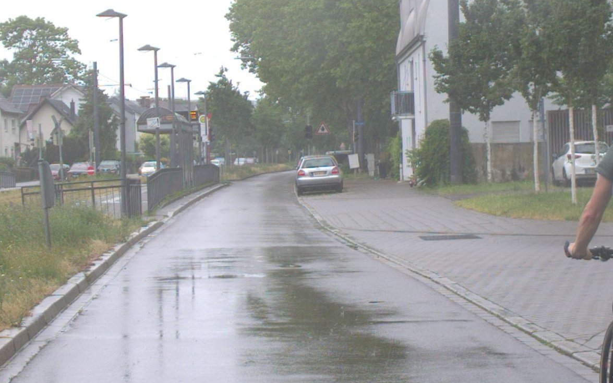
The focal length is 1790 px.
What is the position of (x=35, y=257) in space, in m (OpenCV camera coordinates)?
(-3.09, 0.75, 20.30)

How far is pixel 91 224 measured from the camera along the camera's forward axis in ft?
86.6

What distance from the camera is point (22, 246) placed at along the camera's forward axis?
21.1 meters

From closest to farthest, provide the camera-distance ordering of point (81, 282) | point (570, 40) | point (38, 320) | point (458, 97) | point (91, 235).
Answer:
1. point (38, 320)
2. point (81, 282)
3. point (91, 235)
4. point (570, 40)
5. point (458, 97)

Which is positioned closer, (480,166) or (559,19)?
(559,19)

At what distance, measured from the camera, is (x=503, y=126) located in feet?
195

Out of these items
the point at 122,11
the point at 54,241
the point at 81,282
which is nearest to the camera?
the point at 81,282

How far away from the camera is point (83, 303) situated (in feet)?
59.7

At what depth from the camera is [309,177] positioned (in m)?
67.2

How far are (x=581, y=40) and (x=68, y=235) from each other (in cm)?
1472

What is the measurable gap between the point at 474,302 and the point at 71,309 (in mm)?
4018

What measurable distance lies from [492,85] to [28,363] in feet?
151

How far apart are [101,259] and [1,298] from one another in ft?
25.9

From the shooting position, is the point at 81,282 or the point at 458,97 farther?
the point at 458,97

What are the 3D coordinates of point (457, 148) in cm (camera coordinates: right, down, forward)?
(529, -149, 6270)

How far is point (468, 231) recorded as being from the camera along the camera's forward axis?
107ft

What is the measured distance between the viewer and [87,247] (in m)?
22.8

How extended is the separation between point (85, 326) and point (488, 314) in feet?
12.1

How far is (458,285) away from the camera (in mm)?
19738

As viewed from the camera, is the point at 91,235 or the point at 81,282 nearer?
the point at 81,282

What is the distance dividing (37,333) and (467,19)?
53585 mm

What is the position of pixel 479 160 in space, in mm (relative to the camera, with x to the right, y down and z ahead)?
(6050, -1084, 62681)

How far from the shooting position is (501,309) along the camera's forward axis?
56.8 ft
